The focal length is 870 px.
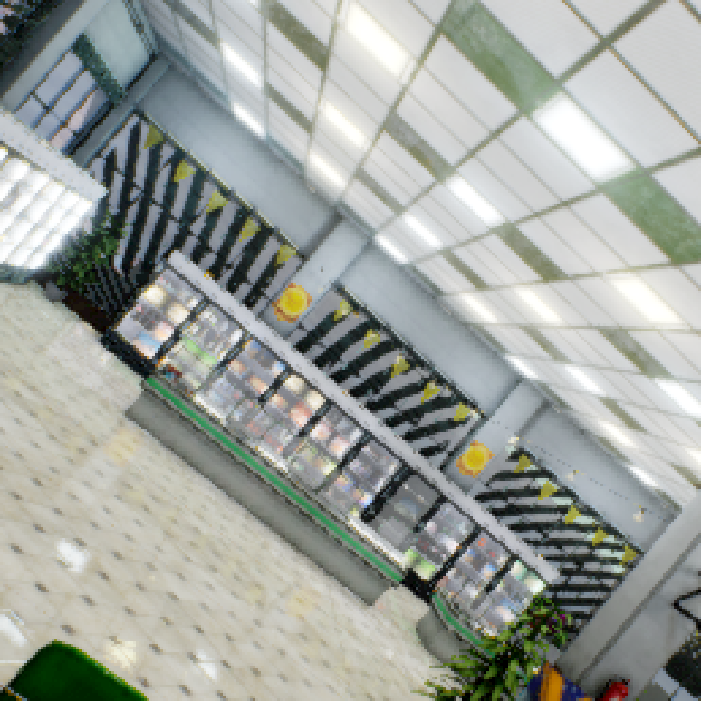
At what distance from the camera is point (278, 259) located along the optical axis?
1809cm

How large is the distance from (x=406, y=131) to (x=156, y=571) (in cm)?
538

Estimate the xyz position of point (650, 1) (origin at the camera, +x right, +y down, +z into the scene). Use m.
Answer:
(1.58, -1.79, 4.59)

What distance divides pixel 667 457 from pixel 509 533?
4.54 m

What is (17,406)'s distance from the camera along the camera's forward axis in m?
9.63

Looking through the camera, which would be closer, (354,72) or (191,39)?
(354,72)

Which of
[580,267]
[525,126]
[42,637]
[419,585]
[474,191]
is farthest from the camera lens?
[419,585]

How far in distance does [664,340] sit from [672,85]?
14.9 ft

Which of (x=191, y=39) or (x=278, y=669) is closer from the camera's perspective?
(x=278, y=669)

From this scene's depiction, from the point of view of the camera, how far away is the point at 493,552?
17.8 m

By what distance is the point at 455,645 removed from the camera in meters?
13.6

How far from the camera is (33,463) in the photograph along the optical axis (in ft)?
27.4

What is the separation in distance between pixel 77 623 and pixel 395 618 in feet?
28.9

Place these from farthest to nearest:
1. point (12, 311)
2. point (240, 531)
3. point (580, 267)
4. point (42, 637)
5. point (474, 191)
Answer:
point (12, 311), point (240, 531), point (474, 191), point (580, 267), point (42, 637)

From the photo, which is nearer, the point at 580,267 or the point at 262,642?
the point at 262,642

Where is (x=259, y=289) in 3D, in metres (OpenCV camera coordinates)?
(-1.78, -1.15, 18.21)

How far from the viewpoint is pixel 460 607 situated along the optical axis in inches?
554

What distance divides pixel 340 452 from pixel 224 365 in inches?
113

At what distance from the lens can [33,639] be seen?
5.44 metres

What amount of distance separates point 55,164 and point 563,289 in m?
7.57

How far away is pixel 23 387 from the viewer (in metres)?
10.5

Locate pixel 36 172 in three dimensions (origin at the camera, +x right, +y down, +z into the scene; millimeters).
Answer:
(-4552, -2534, 13606)

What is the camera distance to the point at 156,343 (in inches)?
676
